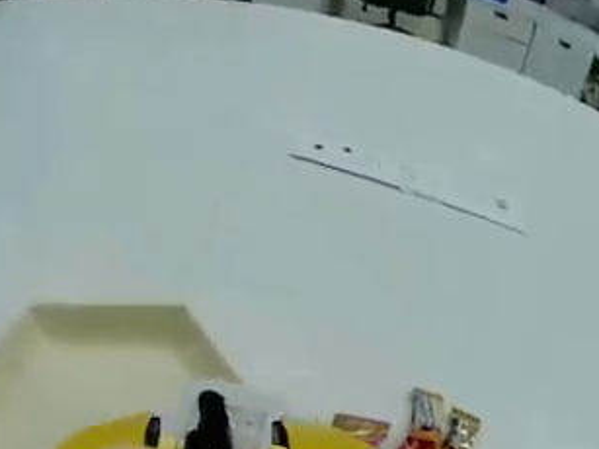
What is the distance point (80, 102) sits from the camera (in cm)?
50.7

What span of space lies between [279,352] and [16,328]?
0.189 metres

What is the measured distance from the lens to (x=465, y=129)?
1.888 feet

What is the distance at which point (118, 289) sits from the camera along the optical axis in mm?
302

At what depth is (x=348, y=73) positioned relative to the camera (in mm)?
656

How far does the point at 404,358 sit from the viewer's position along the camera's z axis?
0.298 m

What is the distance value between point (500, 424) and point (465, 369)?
5.5cm

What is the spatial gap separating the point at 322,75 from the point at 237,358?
1.637ft

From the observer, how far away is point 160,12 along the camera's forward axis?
83.6 cm

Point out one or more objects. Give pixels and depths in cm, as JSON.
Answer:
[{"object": "table", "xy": [186, 106], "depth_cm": 51.7}, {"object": "thin paper strip", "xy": [410, 180], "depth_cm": 45.9}, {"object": "tray", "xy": [88, 369], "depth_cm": 24.4}]

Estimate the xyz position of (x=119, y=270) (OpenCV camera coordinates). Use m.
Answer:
(-0.147, 0.038, 0.317)

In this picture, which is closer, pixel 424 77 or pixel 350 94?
pixel 350 94

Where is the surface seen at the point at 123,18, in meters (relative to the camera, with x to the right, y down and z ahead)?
(-0.383, -0.484, 0.804)

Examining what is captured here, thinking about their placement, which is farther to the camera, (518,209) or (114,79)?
(114,79)

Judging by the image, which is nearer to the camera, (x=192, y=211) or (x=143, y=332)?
(x=143, y=332)

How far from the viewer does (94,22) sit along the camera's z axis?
2.568 feet

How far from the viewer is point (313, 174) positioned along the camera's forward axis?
44.3 centimetres

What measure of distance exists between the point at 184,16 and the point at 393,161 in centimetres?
63.4
